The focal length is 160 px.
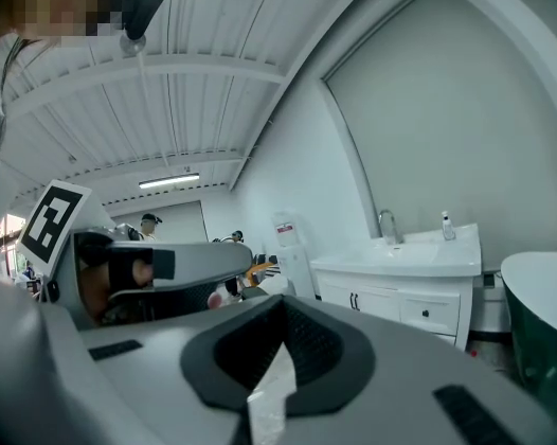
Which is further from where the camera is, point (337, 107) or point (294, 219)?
point (294, 219)

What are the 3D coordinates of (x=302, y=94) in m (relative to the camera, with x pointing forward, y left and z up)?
(1.444, -0.239, 1.388)

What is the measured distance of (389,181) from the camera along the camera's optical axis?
1.055 m

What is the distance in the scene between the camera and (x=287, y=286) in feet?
5.648

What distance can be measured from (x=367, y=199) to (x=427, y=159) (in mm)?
549

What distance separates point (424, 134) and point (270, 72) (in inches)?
59.59

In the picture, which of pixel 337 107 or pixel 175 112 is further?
pixel 175 112

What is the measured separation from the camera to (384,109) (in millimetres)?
917

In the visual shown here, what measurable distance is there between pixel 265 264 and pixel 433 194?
2425 millimetres

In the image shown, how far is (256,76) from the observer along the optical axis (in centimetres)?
126.8

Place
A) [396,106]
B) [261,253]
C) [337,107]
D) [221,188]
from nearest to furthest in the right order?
[396,106], [337,107], [261,253], [221,188]

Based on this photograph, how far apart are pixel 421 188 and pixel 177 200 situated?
4886 millimetres

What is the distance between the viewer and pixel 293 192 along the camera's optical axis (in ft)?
6.517

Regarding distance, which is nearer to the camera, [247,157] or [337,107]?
[337,107]

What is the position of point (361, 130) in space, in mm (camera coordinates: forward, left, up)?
(1149, -703, 790)

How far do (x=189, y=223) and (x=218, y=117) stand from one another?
3107 millimetres

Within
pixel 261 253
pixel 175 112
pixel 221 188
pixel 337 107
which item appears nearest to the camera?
pixel 337 107

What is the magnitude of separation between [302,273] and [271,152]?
1773 mm

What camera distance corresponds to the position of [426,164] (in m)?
0.781

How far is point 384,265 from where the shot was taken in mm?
626

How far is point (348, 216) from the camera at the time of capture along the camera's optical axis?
1315 mm

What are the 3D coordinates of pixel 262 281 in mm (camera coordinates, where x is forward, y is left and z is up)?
(2265, 246, -860)

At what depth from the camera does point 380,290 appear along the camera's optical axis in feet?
2.238
